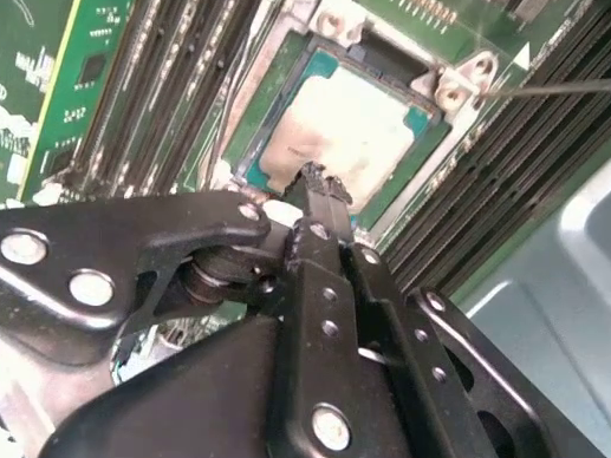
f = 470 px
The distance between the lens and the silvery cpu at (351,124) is 6.2 in.
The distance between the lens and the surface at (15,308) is 2.4 in.
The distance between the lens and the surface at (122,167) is 6.6 in.
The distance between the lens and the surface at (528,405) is 3.8 in.
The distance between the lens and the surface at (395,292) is 4.6 in.
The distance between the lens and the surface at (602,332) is 6.0 in.
